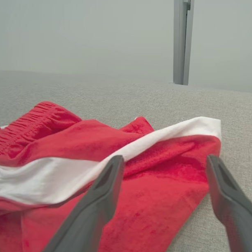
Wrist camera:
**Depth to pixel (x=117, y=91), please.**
38.9 cm

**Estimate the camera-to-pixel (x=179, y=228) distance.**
15.2 cm

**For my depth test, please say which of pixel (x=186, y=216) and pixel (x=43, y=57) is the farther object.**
Pixel (x=43, y=57)

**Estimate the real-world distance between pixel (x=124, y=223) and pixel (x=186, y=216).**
5.1 cm

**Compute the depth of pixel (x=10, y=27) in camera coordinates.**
92.3 cm

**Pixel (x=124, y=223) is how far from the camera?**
15.6 cm

